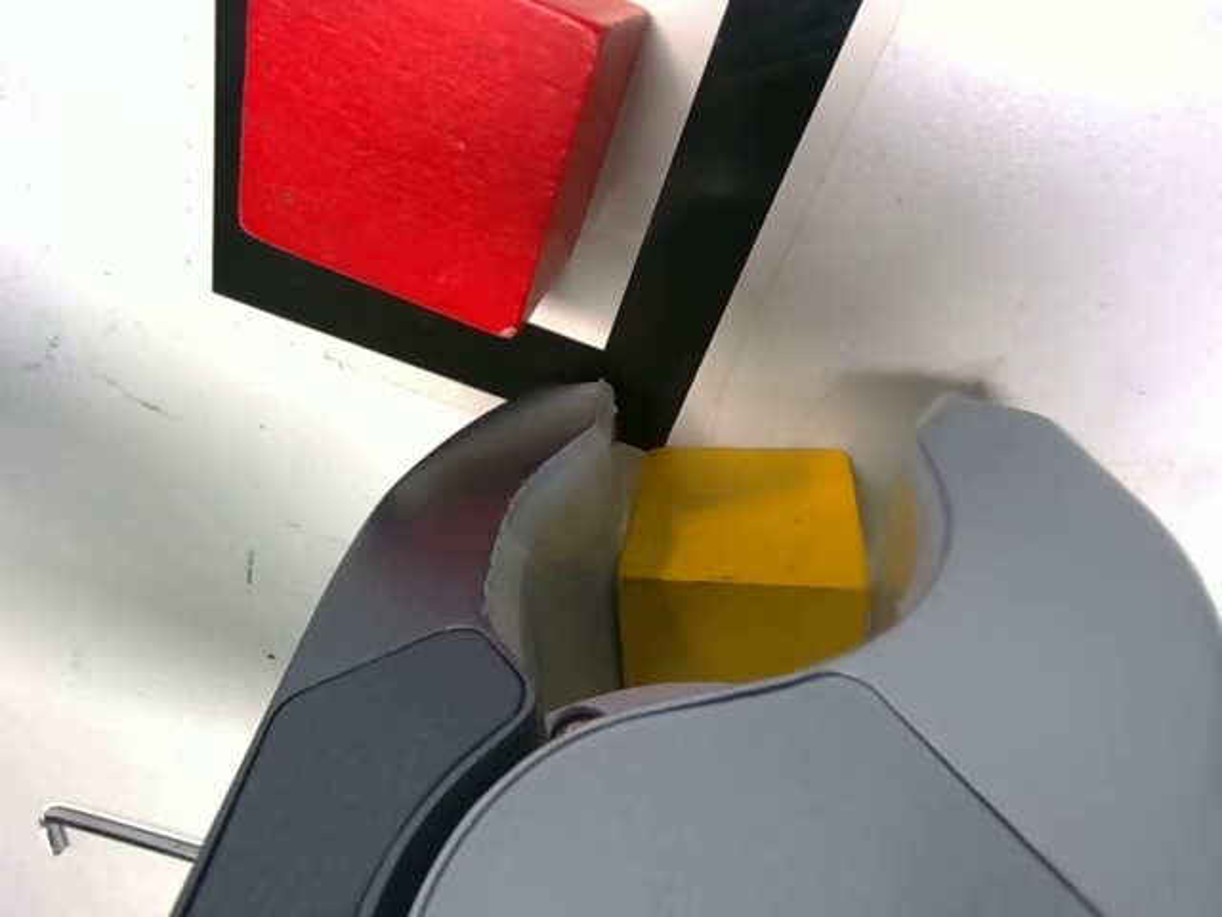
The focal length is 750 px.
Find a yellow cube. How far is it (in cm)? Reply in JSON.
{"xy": [745, 581], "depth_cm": 11.7}
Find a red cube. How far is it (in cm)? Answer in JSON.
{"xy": [426, 138], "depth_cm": 8.8}
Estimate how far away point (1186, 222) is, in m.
0.114
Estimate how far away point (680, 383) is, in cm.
14.4
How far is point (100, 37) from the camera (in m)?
0.127
